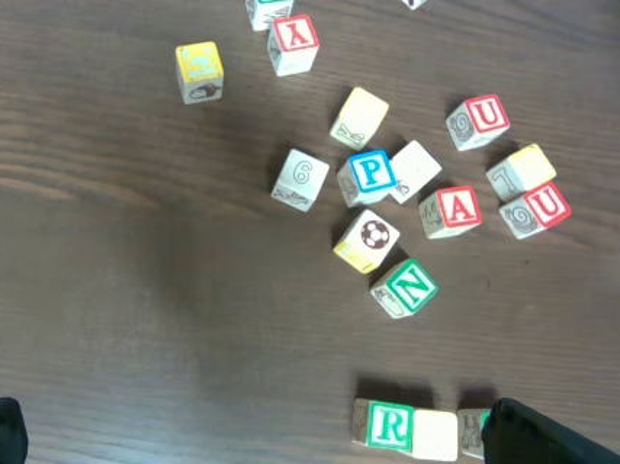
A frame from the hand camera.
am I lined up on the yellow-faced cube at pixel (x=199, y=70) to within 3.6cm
no
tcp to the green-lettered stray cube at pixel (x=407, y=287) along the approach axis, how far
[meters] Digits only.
0.211
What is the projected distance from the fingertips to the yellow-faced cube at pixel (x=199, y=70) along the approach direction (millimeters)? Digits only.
295
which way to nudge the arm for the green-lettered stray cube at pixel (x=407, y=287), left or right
right
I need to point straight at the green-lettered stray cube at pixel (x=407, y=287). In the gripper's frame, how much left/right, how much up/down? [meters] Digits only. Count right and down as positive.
(0.107, 0.086)
